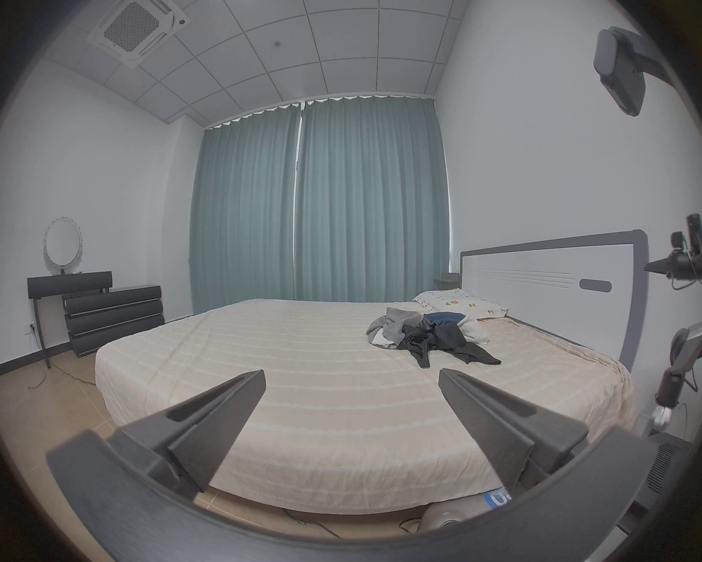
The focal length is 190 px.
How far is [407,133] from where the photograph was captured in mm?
1800

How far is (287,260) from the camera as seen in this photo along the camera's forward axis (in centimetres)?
202.5

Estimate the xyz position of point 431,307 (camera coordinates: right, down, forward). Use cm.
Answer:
(56.9, 18.9, 125.4)

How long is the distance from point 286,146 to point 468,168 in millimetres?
1992

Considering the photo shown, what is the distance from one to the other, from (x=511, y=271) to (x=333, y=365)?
110.5 centimetres

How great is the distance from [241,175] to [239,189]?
0.621 ft

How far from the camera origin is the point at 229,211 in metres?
2.037

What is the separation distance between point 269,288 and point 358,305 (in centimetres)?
112.3

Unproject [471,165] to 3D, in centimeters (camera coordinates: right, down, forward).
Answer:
(103.0, -98.3, 129.5)

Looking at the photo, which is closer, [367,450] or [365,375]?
[367,450]

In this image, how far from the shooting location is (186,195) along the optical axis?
76.89 inches

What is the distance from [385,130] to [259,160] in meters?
1.551

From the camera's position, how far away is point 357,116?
182.8cm

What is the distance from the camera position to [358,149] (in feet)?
6.121

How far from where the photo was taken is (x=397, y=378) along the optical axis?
19.68 inches

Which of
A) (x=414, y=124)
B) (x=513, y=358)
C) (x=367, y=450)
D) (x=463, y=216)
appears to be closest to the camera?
(x=367, y=450)

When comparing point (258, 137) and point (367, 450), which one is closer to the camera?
point (367, 450)

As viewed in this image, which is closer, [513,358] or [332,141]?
[513,358]

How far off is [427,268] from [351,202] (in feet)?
3.539

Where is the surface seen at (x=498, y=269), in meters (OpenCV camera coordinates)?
(0.963, -0.076, 1.039)

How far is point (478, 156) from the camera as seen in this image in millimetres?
1156

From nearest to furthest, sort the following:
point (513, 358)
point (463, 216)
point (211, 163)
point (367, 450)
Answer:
point (367, 450) < point (513, 358) < point (463, 216) < point (211, 163)

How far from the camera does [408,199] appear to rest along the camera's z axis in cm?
187.8
